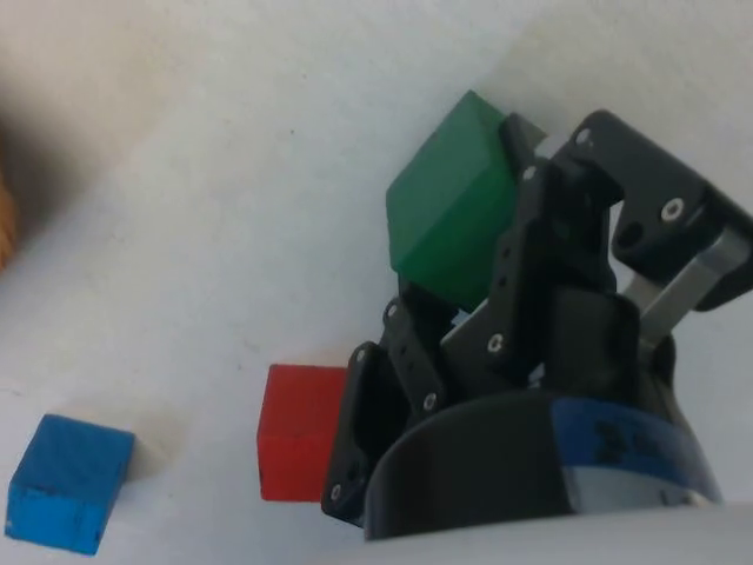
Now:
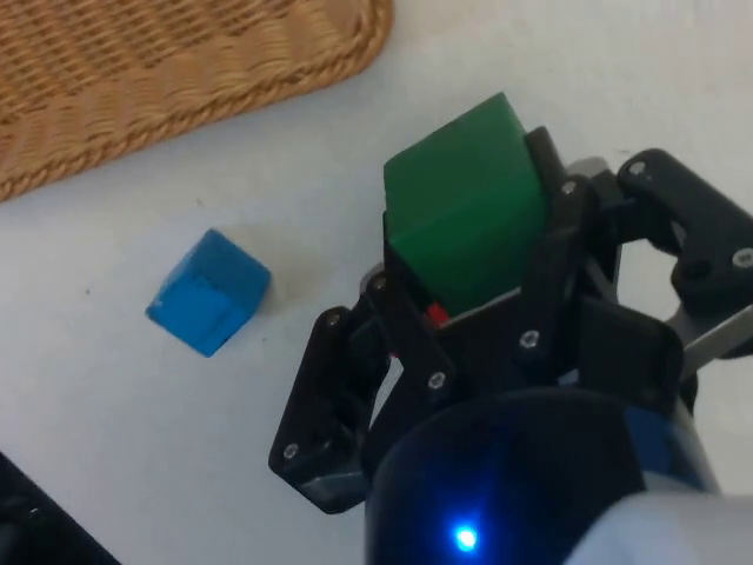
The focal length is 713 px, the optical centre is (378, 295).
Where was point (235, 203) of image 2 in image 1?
[54, 383]
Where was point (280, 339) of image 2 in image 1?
[187, 490]
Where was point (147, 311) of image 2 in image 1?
[7, 531]
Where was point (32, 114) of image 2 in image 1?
out of view
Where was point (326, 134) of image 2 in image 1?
[97, 289]
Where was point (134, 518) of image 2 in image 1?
out of view
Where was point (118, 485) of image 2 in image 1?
out of view
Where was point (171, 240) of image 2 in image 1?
[19, 436]
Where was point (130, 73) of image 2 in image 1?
out of view
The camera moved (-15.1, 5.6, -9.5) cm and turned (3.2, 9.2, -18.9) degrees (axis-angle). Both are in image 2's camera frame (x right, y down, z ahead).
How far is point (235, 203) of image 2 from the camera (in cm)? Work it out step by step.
Same point in image 1: (54, 383)
Lens distortion: small
With the camera's turn undone = (54, 383) rotated by (-3.2, -9.2, 18.9) degrees = (-116, 292)
Shift in x = -116 - 235 = -351 px
Pixels from centre = -116 - 378 = -494 px
Depth = (focal length × move right - pixels from centre × move ahead) / shift = (713 × (-15.1) - (-494) × (-9.5)) / (-351) = (-10766.3 - 4693) / (-351) = -15459.3 / (-351) = 44.0 cm
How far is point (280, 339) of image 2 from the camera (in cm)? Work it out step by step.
Same point in image 1: (187, 490)
Lens distortion: small
With the camera's turn undone = (187, 490) rotated by (-3.2, -9.2, 18.9) degrees = (-10, 449)
Shift in x = -10 - 280 = -290 px
Pixels from centre = -10 - 378 = -388 px
Depth = (focal length × move right - pixels from centre × move ahead) / shift = (713 × (-15.1) - (-388) × (-9.5)) / (-290) = (-10766.3 - 3686) / (-290) = -14452.3 / (-290) = 49.8 cm
